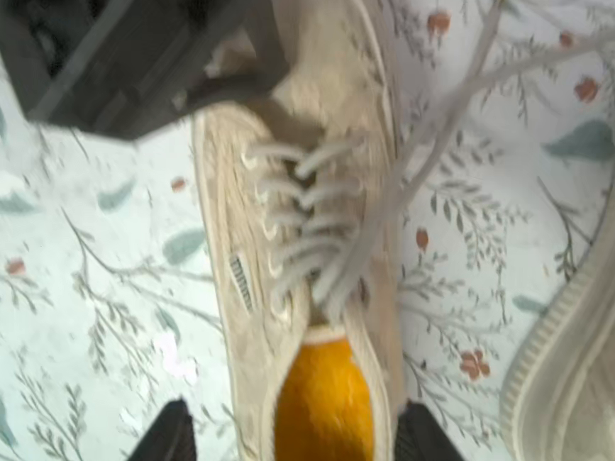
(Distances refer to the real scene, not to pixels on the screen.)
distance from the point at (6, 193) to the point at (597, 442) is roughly 296 millimeters
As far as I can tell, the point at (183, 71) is 131 millimeters from the camera.
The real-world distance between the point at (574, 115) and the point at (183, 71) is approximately 196 millimeters.
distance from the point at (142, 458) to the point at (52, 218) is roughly 214 millimeters
